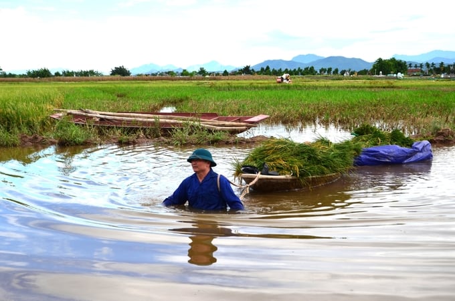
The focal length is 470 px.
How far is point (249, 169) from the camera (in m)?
5.770
